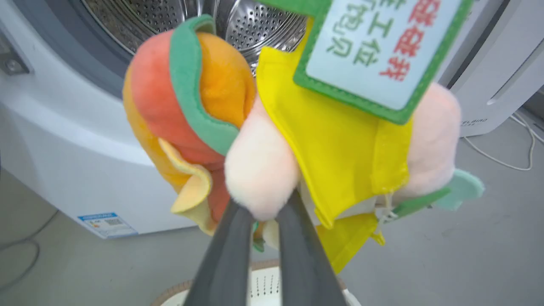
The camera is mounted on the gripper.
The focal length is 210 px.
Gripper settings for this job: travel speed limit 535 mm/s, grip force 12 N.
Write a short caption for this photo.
A gripper holds up colourful plush items in front of an open front-loading washing machine.
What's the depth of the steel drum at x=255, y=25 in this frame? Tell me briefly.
Maybe 56.5 cm.
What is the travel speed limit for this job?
535 mm/s
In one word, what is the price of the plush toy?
Unknown
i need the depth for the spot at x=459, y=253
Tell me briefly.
Roughly 47.5 cm.
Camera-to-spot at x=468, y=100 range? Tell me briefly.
57.5 cm.
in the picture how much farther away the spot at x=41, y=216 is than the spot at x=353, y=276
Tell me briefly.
6.8 cm, approximately.
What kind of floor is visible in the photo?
A plain grey floor
